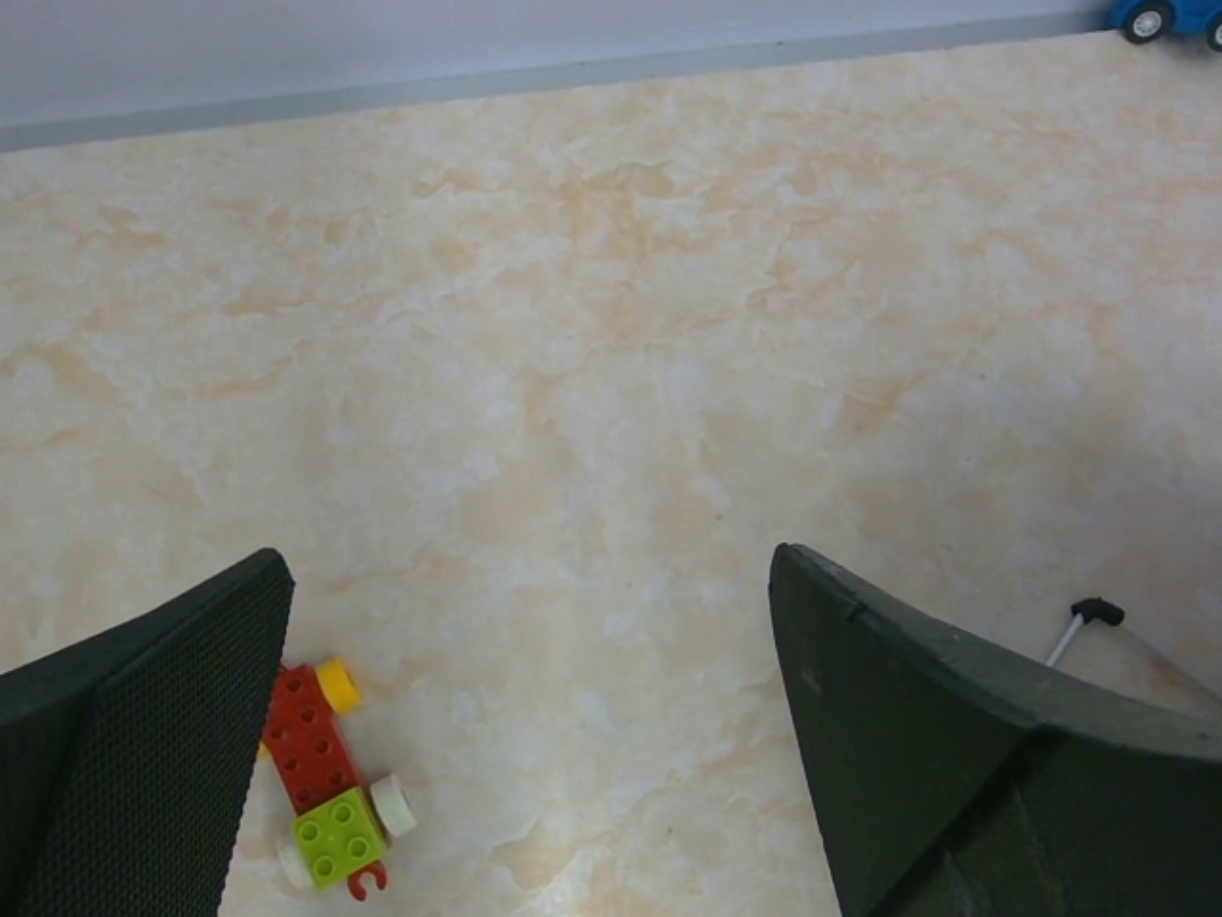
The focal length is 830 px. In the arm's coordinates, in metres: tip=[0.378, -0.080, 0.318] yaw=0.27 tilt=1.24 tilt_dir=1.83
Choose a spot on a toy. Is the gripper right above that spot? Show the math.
Toy: at (356, 820)
Where the gripper would land: (514, 706)
Offset right in the image ≈ -0.071 m
Offset up in the image ≈ -0.053 m
Image right, in the arm's axes = (cos(yaw), sin(yaw)) = (cos(0.27), sin(0.27)) = (0.964, 0.267)
Image up, in the arm's axes = (-sin(yaw), cos(yaw)) = (-0.267, 0.964)
Move = offset right × image right + offset up × image up = -0.071 × (0.964, 0.267) + (-0.053) × (-0.267, 0.964) = (-0.054, -0.070) m
Goal = tip + move = (0.378, -0.080) + (-0.054, -0.070) = (0.324, -0.150) m
Distance to move = √((-0.054)² + (-0.070)²) = 0.088 m
Lined up (within 0.02 m)? 0.088 ≥ 0.02, so no
